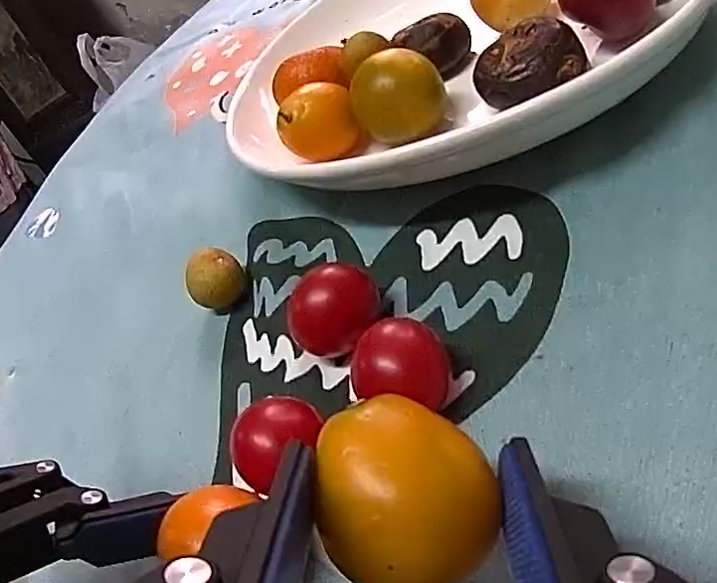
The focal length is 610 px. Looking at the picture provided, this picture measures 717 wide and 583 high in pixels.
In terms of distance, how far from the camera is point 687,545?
108 millimetres

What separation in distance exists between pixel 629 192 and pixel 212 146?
0.270m

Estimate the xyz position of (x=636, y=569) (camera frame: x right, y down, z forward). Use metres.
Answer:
(0.039, 0.040, 0.074)

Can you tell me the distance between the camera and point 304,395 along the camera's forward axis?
0.204 meters

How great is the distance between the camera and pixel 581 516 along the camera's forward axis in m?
0.092

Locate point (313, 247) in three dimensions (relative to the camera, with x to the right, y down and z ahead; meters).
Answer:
(-0.018, -0.018, 0.250)

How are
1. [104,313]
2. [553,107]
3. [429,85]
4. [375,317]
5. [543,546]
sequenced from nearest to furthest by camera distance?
[543,546], [553,107], [375,317], [429,85], [104,313]

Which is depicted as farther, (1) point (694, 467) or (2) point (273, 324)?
(2) point (273, 324)

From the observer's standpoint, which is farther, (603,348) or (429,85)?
(429,85)

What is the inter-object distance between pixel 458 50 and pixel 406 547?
225mm

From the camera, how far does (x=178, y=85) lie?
47.7cm

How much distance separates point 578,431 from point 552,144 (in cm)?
11.6

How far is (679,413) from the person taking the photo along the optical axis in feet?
0.420

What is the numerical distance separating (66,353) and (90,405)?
61 mm

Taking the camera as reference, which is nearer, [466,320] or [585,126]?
[466,320]

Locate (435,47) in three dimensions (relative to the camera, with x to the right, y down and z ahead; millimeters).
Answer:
(33, -109, 257)

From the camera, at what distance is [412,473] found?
0.346 ft

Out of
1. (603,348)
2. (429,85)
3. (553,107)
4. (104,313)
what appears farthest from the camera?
(104,313)

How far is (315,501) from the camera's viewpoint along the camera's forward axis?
113 millimetres

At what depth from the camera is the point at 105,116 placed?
535mm

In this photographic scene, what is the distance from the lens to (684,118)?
18.6cm

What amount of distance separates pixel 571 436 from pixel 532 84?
4.91 inches

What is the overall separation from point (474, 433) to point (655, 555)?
6.1 centimetres
